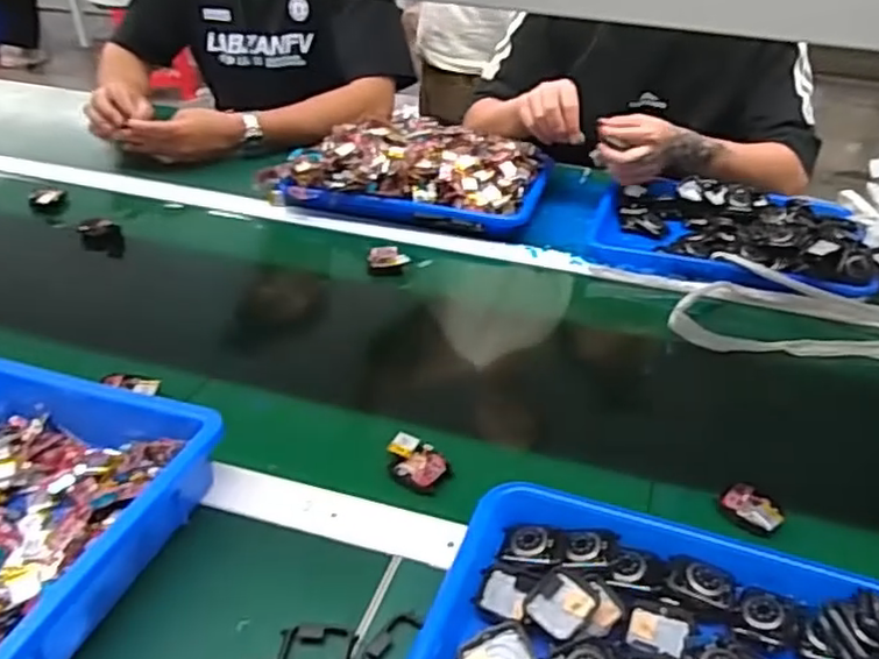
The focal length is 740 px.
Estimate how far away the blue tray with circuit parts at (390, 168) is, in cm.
95.9
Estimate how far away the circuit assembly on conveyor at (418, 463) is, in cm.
57.6
